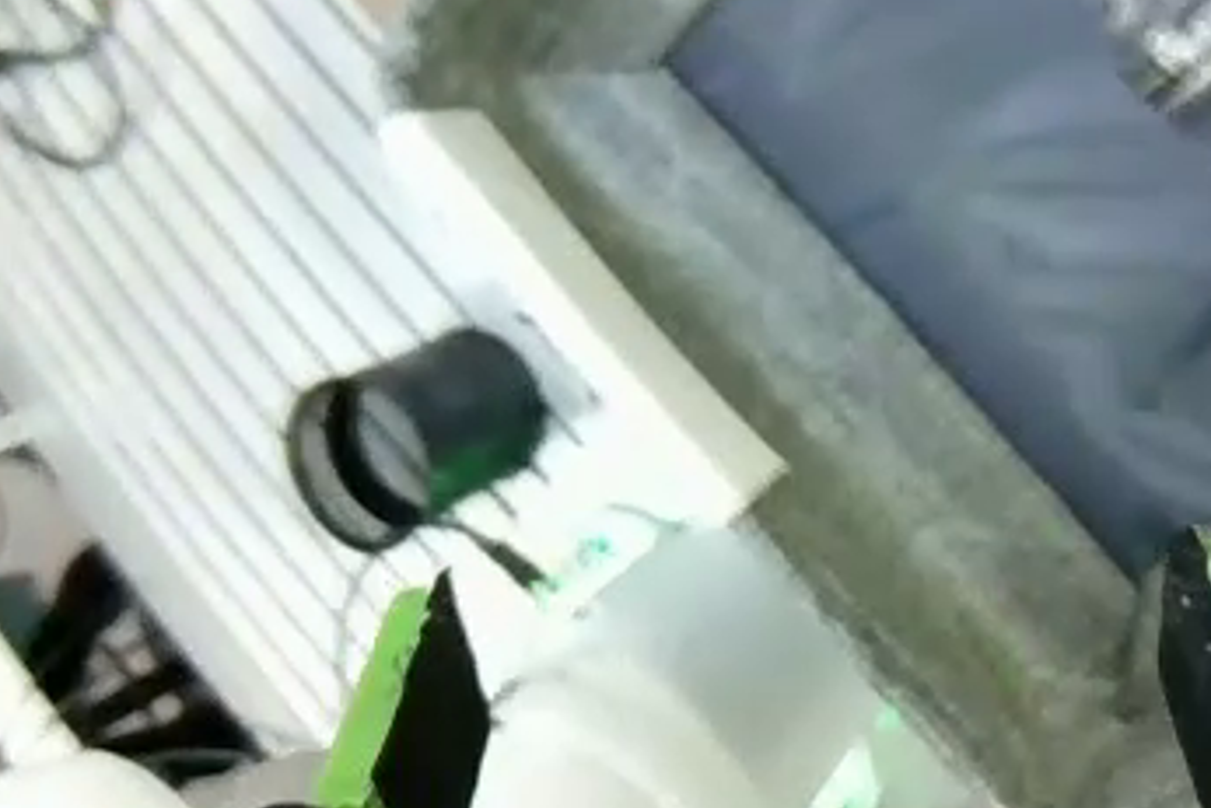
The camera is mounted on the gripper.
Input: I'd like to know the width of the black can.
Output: 0.070 m
